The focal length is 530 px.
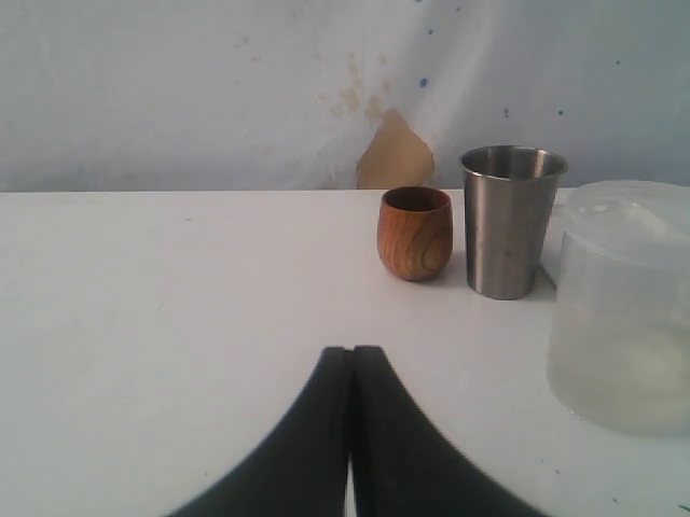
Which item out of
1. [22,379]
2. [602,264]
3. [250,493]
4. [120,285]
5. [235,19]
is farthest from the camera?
[235,19]

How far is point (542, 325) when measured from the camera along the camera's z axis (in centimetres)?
44.0

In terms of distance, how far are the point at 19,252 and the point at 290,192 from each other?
0.33 meters

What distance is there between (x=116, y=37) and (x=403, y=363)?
1.801 ft

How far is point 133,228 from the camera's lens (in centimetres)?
63.2

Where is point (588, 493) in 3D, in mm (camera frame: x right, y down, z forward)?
(137, 145, 299)

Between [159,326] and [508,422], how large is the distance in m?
0.29

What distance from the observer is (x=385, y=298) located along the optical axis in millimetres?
484

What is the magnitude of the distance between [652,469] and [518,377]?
9.7cm

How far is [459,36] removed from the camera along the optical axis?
0.66 metres

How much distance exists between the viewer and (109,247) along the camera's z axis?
0.59 metres

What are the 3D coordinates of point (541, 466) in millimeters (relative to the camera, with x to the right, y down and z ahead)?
(117, 137, 317)

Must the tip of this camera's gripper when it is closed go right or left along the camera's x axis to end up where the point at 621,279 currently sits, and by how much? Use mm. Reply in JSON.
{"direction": "right", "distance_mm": 148}

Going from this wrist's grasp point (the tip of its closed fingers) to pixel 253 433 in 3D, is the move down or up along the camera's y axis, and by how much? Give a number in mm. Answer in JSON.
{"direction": "down", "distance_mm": 97}

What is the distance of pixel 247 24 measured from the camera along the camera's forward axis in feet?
2.17

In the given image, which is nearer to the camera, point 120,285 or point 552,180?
point 552,180

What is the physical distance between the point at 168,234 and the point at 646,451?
1.649 feet

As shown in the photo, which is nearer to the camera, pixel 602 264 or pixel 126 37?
pixel 602 264

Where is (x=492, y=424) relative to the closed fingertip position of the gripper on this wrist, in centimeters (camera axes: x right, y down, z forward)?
(9.5, 9.1, 22.6)

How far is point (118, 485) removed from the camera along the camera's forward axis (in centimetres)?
31.4

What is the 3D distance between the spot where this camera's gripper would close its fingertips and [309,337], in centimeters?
32.1

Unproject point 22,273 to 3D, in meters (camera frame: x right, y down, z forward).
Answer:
(-0.326, 0.039, 0.545)

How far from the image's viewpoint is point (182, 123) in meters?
0.73

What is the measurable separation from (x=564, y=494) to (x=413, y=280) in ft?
0.79

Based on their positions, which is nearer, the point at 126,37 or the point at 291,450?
the point at 291,450

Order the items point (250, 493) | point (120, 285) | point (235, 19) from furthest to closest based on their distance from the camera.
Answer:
point (235, 19), point (120, 285), point (250, 493)

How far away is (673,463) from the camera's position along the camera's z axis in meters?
0.32
